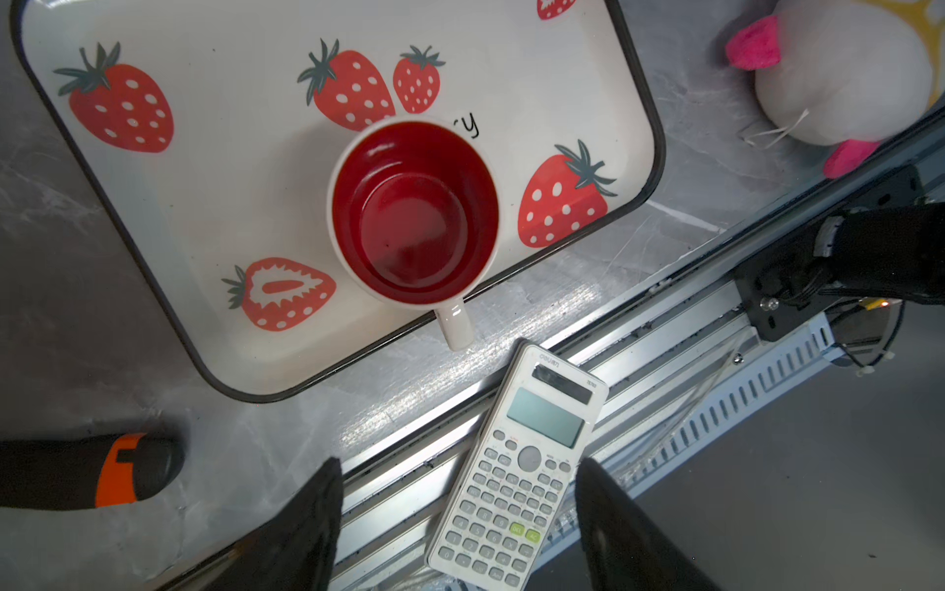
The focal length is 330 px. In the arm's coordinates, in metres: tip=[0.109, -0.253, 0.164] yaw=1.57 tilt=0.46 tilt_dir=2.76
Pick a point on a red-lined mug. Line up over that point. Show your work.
Red-lined mug: pixel (414, 214)
Going straight down, the gripper lands at: (420, 354)
Offset right in the image ~ -0.004 m
Offset up in the image ~ 0.093 m
Image right, in the arm's axes = (cos(yaw), sin(yaw)) = (cos(1.57), sin(1.57)) = (0.001, 1.000)
Image up, in the arm's axes = (-sin(yaw), cos(yaw)) = (-1.000, 0.001)
Move = offset right * image right + offset up * image up = -0.004 * (0.001, 1.000) + 0.093 * (-1.000, 0.001) = (-0.093, -0.004) m
New position = tip + move = (0.109, -0.253) + (-0.093, -0.004) = (0.016, -0.257) m
Length of the move = sqrt((-0.093)**2 + (-0.004)**2) = 0.093 m
Lined up already (within 0.02 m)? 0.093 >= 0.02, so no
